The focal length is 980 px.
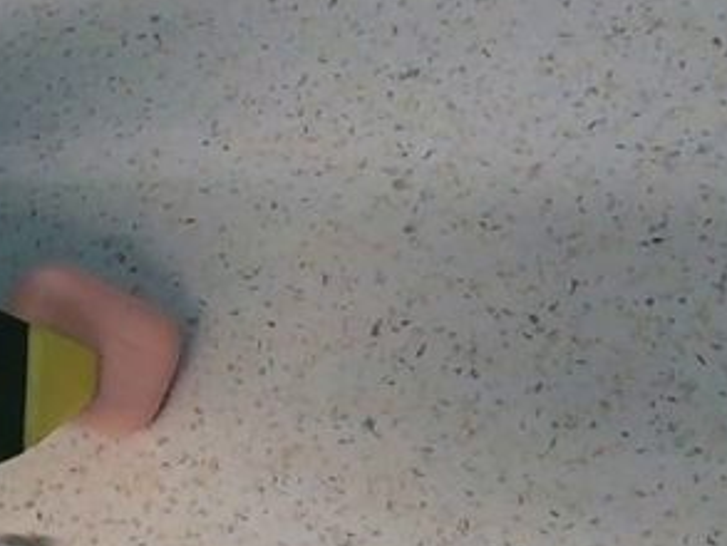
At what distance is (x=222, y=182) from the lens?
1.151 feet

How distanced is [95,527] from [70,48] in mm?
200

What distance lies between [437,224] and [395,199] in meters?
0.02

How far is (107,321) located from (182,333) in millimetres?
34

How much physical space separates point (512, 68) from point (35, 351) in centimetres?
19.0

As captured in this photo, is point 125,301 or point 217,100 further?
point 217,100

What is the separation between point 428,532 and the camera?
283 millimetres

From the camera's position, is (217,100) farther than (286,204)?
Yes

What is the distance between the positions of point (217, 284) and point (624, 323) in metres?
0.13

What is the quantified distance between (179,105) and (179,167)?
28 mm

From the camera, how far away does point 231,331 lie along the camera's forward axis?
0.32 meters

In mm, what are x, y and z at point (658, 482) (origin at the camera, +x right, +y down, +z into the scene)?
(81, 59, 280)

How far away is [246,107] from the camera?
0.36 metres

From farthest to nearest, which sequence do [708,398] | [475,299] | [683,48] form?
[683,48]
[475,299]
[708,398]

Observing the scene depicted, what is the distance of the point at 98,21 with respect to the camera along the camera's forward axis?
39.7cm

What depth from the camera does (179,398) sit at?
12.43 inches

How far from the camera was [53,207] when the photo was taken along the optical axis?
1.180 ft

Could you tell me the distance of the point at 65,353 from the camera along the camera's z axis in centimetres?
26.3

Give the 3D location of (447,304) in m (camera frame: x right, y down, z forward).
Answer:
(0.026, 0.010, 0.315)

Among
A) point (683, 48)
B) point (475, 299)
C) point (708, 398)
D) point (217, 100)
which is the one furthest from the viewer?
point (217, 100)

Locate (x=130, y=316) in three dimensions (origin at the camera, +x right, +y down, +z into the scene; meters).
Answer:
(-0.074, 0.013, 0.302)

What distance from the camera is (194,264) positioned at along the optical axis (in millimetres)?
337
